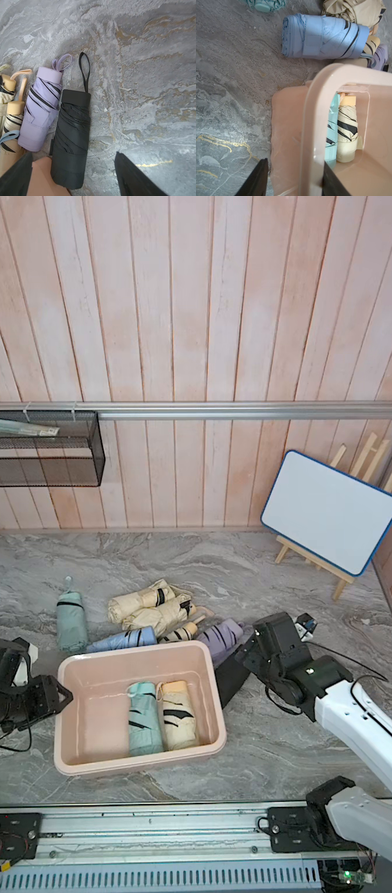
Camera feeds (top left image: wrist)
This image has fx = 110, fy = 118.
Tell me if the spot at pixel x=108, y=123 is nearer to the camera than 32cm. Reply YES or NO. YES.
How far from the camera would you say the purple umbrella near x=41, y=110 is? 20.0cm.
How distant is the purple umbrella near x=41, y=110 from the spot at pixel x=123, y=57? 17.6cm.
